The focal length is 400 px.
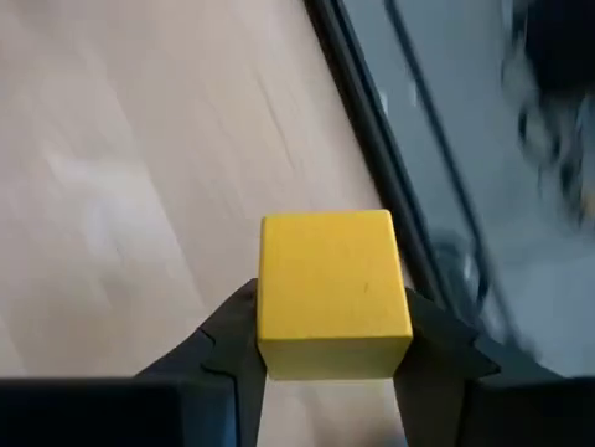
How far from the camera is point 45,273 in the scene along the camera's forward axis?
20.2cm

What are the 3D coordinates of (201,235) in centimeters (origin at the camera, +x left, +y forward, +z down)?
(5.9, 24.4, 0.7)

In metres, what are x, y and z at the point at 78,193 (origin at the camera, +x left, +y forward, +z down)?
(0.119, 0.214, -0.017)

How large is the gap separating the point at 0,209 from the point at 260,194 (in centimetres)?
14.4

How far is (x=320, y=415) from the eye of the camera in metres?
0.268

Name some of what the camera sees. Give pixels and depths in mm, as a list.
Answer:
- yellow block [332,293]: 79 mm

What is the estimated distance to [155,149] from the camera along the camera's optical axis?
0.237 m

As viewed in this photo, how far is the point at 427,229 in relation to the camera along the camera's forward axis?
0.313 metres

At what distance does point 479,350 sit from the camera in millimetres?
67

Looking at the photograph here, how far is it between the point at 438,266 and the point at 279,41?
20.7 cm

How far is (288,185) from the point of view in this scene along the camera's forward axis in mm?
278

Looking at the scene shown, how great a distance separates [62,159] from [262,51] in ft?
0.492

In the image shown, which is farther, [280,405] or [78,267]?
[280,405]

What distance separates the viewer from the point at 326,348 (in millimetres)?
78

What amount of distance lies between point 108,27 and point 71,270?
0.142 metres

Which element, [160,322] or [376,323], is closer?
[376,323]

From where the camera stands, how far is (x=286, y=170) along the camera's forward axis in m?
0.279

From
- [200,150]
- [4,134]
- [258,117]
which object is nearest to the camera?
[4,134]
